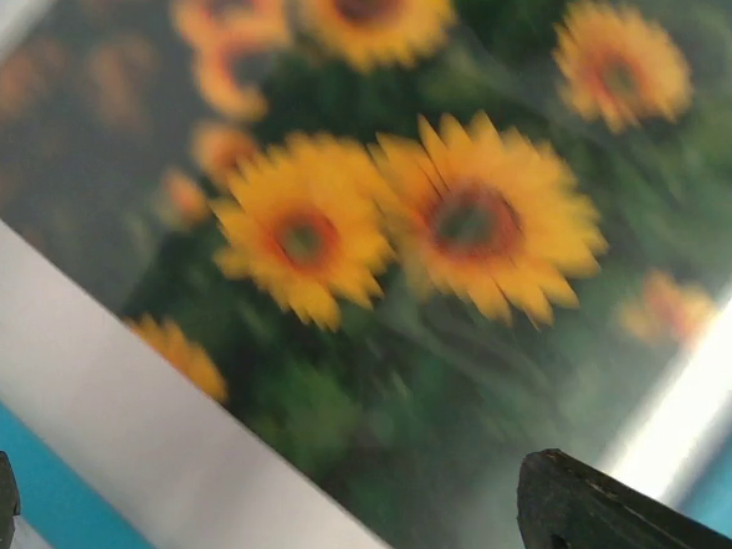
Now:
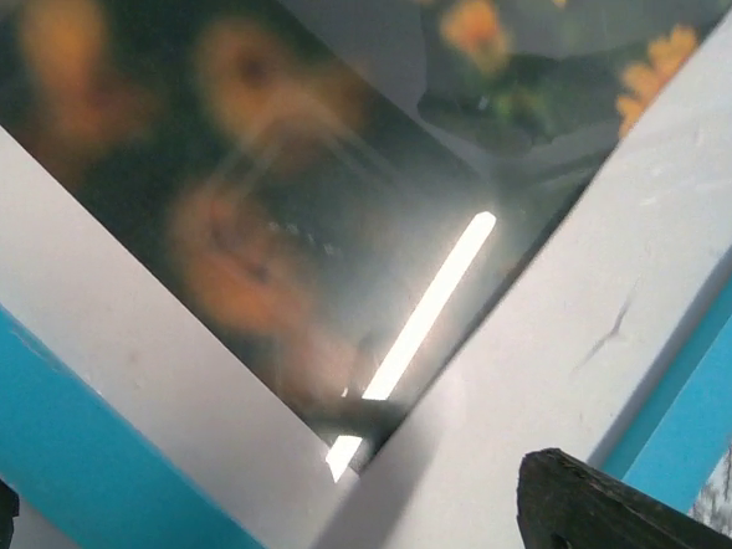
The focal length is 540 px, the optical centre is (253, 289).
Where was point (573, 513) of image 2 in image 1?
on the gripper
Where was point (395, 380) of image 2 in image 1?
out of view
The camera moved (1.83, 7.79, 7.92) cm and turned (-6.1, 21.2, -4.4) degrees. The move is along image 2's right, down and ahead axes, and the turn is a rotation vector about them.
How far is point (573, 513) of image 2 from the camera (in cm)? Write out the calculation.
Same point in image 1: it moves with the camera, so can't triangulate
Depth by eye ≈ 7.8 cm
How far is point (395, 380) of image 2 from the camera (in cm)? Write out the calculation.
Same point in image 1: out of view, so can't triangulate
Depth by eye ≈ 12.3 cm
